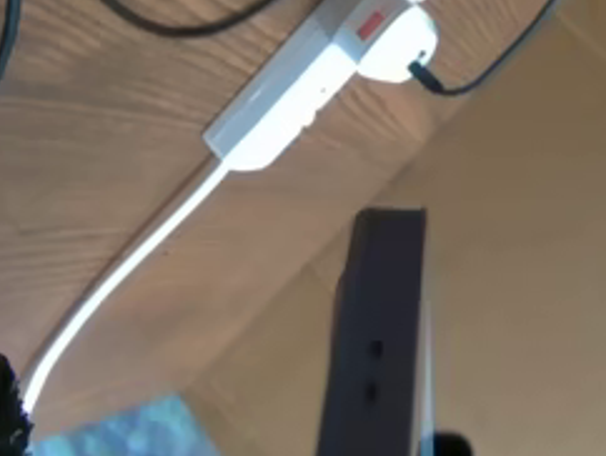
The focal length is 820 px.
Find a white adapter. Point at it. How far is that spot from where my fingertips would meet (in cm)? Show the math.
Where the fingertips would meet: pixel (414, 399), depth ~ 9.5 cm
White adapter: pixel (366, 33), depth ~ 45.8 cm
Forward = object depth - fingertip depth = 45.8 - 9.5 = 36.3 cm
Right of the fingertips ~ -3.1 cm
Down from the fingertips ~ -7.7 cm
Distance = sqrt(forward**2 + right**2 + down**2) = sqrt(36.3**2 + (-3.1)**2 + (-7.7)**2) = 37.2 cm
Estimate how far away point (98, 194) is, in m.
0.46
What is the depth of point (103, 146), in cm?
42.7
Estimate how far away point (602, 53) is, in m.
0.83
